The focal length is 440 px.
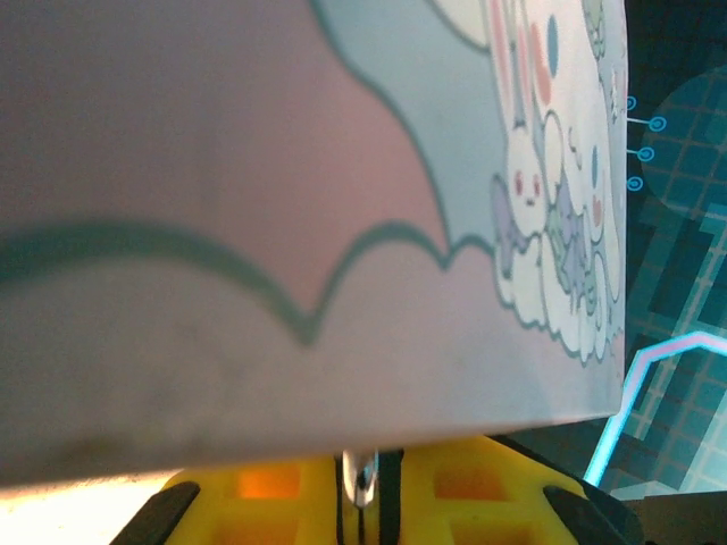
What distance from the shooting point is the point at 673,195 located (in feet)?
1.737

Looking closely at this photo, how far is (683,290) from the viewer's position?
527 mm

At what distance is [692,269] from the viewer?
1.714ft

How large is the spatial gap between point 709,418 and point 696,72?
40.9cm

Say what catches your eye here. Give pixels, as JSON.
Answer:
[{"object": "key", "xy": [361, 479]}]

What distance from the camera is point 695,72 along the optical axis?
1.687ft

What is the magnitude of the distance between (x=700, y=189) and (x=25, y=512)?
0.653 metres

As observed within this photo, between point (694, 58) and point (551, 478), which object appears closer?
point (551, 478)

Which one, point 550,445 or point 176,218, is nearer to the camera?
point 176,218

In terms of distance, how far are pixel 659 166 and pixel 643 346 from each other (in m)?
0.224

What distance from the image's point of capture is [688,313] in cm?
52.5

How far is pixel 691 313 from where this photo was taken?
1.720 feet

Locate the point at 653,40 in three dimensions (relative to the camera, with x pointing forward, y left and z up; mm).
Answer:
(533, -354, 282)

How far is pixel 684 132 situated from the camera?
0.522 m

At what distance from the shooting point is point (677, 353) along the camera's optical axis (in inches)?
20.92

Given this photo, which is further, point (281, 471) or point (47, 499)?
point (47, 499)

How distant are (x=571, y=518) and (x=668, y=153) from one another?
2.007ft

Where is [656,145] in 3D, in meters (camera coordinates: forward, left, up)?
(0.536, -0.358, 0.154)
